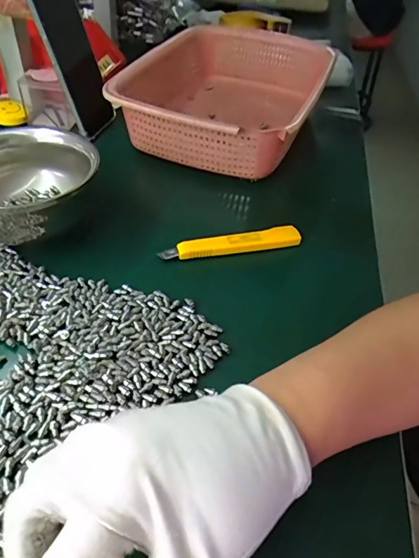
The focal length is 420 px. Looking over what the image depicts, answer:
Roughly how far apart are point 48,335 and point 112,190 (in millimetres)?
247

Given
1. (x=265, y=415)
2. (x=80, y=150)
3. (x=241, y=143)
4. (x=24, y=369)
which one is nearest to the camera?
(x=265, y=415)

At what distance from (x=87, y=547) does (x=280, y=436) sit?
0.085 m

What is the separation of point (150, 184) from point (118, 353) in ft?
0.843

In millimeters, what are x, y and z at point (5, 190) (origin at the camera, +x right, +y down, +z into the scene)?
(-184, -80, 383)

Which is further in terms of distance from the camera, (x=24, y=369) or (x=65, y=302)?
(x=65, y=302)

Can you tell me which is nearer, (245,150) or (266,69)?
(245,150)

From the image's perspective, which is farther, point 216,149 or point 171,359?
point 216,149

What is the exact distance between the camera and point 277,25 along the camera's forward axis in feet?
2.520

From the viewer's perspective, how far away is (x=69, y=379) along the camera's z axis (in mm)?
275

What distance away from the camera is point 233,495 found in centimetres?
16.2

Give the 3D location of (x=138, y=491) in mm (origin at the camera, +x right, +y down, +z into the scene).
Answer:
(-25, 76, 151)

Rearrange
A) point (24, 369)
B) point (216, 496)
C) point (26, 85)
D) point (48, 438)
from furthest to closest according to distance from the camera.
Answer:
point (26, 85)
point (24, 369)
point (48, 438)
point (216, 496)

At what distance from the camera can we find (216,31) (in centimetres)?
60.7

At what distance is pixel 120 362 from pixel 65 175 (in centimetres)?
19.5

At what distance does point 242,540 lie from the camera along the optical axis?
0.161m

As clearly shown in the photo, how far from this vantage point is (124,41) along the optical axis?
0.776 m

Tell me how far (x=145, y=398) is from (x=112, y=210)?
0.980 ft

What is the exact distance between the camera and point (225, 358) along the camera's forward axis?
30.2cm

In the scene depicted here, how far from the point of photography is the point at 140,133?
46.9 centimetres

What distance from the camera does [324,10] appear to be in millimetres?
969

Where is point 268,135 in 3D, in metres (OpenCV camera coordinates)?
(0.058, -0.141, 0.416)

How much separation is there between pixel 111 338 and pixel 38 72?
385 millimetres
